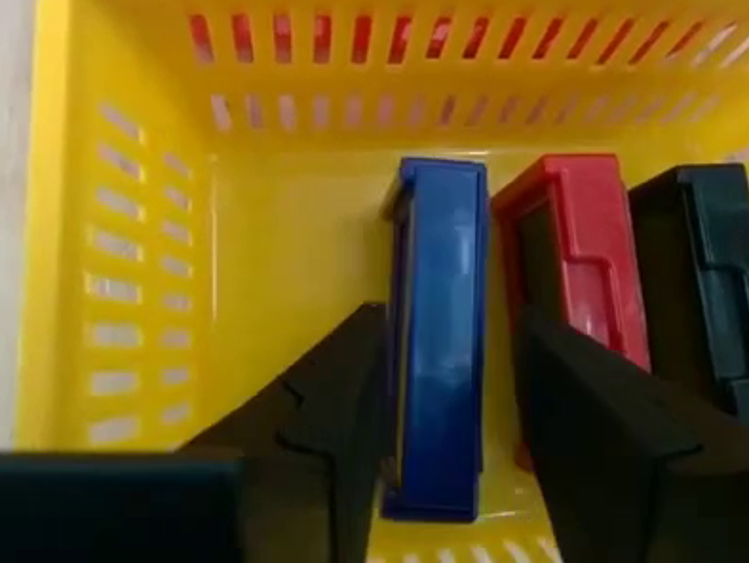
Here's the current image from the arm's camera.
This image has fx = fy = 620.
(1) fingers -> the yellow basket at column 130, row 164: lateral, vertical, depth in centimetres? A rough figure will do. Write numbers in words.
Solution: left: six centimetres, up: three centimetres, forward: one centimetre
